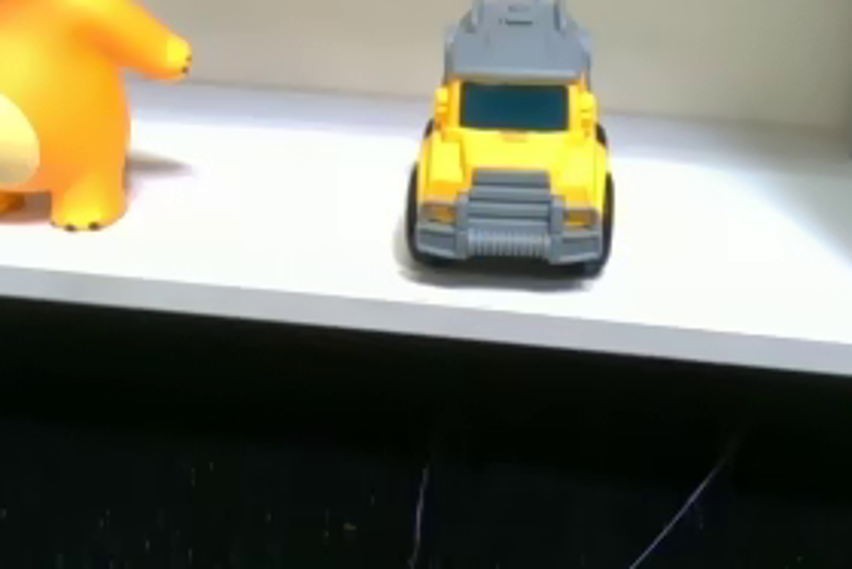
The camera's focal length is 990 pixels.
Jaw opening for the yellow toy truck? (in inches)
2.1
